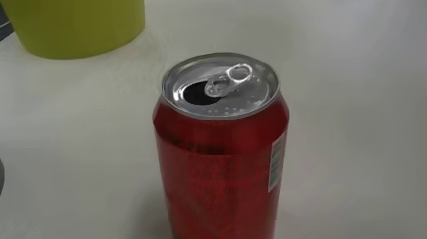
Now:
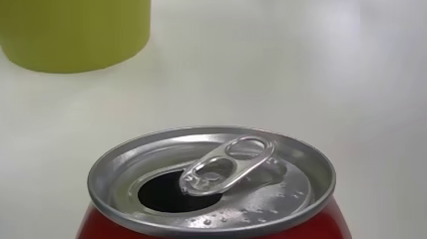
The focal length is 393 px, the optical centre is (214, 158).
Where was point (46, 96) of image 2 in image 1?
[59, 76]
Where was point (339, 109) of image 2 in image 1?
[306, 71]
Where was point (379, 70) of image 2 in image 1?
[344, 39]
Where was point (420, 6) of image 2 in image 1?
out of view
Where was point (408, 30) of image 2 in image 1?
[375, 5]
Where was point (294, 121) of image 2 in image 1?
hidden
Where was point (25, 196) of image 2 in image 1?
[46, 148]
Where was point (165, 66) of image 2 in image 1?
[157, 47]
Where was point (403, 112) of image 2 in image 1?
[362, 70]
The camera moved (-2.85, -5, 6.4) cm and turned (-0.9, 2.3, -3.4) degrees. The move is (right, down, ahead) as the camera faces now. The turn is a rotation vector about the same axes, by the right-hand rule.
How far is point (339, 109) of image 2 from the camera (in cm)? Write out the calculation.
In image 1: (306, 71)
Lens distortion: small
Corrected for the turn = (306, 71) rotated by (0.9, -2.3, 3.4) degrees = (295, 70)
Disparity in x = 295 - 339 = -44 px
Pixels from centre = 295 - 214 = 81 px
Depth = (focal length × move right - pixels from centre × move ahead) / disparity = (393 × (-2.85) - 81 × 6.4) / (-44) = (-1120.05 - 518.4) / (-44) = -1638.45 / (-44) = 37.2 cm
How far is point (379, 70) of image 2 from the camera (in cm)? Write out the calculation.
In image 1: (344, 39)
Lens distortion: small
Corrected for the turn = (344, 39) rotated by (0.9, -2.3, 3.4) degrees = (334, 41)
Disparity in x = 334 - 379 = -45 px
Pixels from centre = 334 - 214 = 120 px
Depth = (focal length × move right - pixels from centre × move ahead) / disparity = (393 × (-2.85) - 120 × 6.4) / (-45) = (-1120.05 - 768) / (-45) = -1888.05 / (-45) = 42.0 cm
